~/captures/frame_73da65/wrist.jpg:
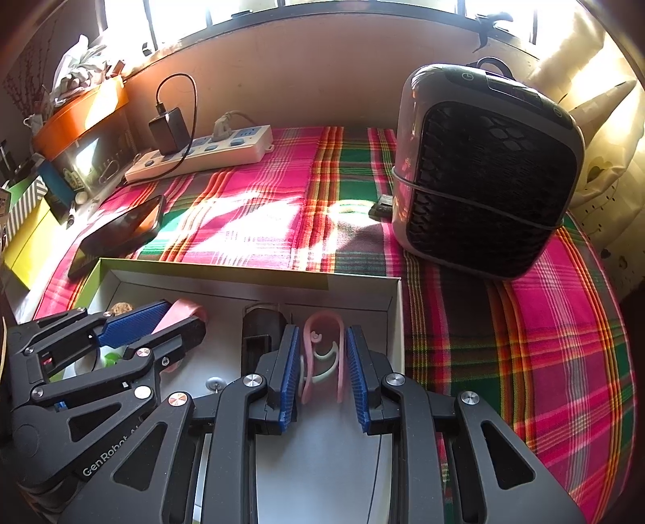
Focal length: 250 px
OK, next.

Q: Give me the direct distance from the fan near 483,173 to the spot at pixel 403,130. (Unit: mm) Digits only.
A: 50
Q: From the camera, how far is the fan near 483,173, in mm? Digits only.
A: 100
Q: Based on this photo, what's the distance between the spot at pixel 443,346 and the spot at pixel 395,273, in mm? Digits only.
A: 60
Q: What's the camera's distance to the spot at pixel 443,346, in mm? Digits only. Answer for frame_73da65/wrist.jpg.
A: 132
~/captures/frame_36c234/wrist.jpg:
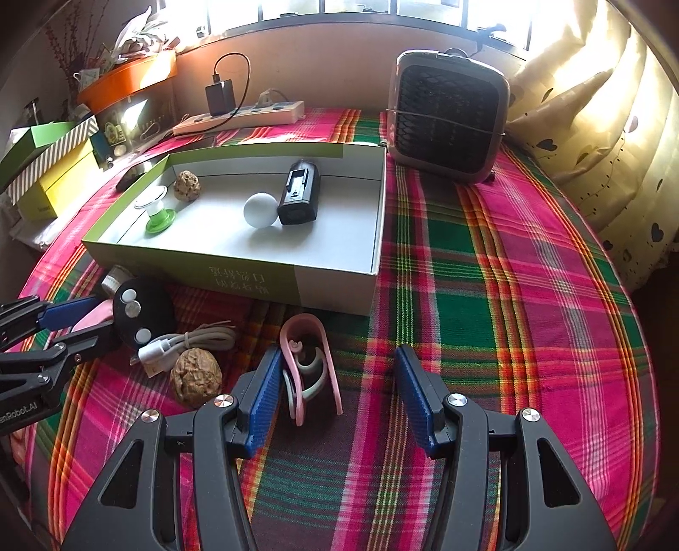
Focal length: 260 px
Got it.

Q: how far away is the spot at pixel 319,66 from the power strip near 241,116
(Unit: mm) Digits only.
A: 203
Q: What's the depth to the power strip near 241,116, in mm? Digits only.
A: 351
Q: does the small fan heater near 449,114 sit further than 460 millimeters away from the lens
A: no
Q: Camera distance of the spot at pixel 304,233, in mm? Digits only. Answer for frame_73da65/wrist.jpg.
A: 196
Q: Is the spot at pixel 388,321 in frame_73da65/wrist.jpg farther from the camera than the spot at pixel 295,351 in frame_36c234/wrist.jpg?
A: yes
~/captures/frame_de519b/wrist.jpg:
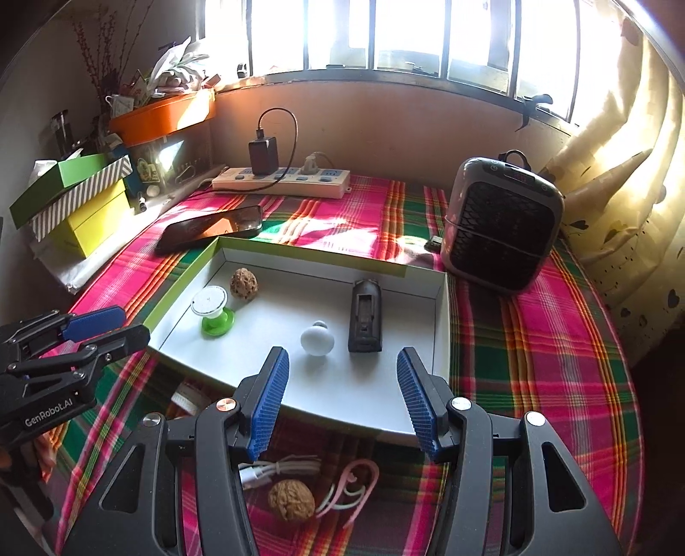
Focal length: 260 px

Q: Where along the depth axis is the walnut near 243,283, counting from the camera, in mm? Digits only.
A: 226
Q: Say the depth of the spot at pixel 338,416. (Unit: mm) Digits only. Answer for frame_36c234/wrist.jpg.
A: 109
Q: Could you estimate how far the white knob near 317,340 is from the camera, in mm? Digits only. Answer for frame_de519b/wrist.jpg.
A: 192
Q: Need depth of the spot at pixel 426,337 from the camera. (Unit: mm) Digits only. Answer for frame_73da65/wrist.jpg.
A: 137
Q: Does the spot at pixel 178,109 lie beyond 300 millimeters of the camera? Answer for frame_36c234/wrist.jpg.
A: yes
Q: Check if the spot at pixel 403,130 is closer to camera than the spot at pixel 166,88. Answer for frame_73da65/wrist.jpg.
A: yes
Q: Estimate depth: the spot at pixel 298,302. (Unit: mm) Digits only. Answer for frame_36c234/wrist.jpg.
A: 138
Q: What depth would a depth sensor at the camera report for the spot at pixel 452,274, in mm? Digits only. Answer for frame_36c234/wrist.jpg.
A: 160
